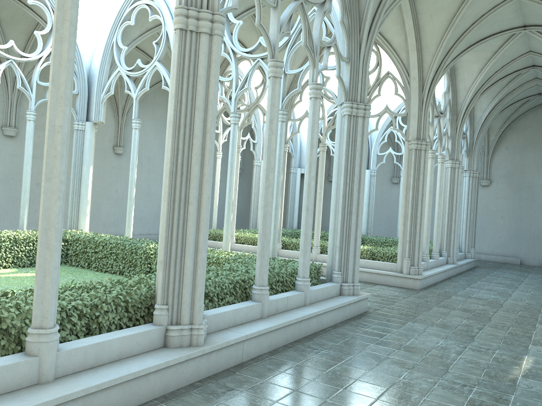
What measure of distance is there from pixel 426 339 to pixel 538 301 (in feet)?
20.6

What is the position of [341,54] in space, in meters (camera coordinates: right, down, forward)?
(1.32, -2.76, 8.74)

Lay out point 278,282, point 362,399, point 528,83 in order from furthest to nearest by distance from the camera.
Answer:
point 528,83
point 278,282
point 362,399

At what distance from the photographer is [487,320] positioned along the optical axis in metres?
9.32

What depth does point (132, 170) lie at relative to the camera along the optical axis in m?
12.6

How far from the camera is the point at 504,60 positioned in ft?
51.9

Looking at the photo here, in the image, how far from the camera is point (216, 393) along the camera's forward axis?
4.82m

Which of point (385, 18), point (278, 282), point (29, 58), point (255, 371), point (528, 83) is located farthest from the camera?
point (528, 83)

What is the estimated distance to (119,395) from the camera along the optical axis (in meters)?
4.21

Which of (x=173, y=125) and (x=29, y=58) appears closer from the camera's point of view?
(x=173, y=125)

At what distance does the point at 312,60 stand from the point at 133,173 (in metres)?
6.67

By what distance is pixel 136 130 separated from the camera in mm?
12621

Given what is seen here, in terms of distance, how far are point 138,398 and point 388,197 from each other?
23.5 metres

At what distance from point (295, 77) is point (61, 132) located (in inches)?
479

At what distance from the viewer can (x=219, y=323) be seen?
5878 mm

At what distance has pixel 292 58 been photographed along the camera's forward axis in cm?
1455

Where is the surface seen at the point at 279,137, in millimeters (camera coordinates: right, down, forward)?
(177, -1419, 10110)

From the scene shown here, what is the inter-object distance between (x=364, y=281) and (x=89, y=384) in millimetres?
10411

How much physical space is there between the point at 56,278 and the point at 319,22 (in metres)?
6.03

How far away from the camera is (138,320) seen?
545 cm

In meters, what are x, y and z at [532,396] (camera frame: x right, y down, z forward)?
(2.97, 2.20, 5.33)

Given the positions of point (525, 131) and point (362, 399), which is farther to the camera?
point (525, 131)

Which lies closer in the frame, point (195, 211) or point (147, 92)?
point (195, 211)
